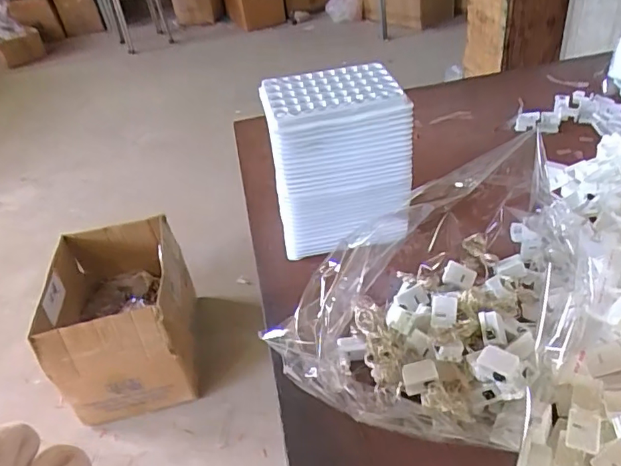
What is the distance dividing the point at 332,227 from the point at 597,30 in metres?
1.045

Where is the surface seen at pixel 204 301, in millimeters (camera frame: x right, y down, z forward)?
(-304, 198, 1515)

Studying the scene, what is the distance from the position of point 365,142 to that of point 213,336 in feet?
3.524

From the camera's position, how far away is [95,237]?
1356 millimetres

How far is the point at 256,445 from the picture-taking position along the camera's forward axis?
117.4 centimetres

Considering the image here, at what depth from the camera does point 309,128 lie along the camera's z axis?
1.487 ft

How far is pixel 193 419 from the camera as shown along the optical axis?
4.103 feet

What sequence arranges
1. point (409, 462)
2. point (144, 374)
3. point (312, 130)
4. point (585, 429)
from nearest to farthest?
point (585, 429) < point (409, 462) < point (312, 130) < point (144, 374)

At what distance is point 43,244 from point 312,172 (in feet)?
5.116

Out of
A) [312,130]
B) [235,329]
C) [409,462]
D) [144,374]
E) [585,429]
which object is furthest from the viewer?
[235,329]

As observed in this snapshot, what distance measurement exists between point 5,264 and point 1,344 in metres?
0.285

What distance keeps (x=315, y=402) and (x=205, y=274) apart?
1.213 metres

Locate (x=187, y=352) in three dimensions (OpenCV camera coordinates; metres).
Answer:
(-0.293, 0.284, 1.254)

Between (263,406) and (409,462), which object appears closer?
(409,462)

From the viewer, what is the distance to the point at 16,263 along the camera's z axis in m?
1.764

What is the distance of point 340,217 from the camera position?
0.519m

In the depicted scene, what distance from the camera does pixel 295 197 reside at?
49.8 centimetres

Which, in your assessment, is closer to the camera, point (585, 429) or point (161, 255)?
point (585, 429)

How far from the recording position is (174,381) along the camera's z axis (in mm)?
1214

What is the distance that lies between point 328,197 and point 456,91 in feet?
1.522

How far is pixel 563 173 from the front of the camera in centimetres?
58.8

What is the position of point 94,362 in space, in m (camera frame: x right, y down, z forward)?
(-0.464, 0.279, 1.147)

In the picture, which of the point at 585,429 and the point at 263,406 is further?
the point at 263,406
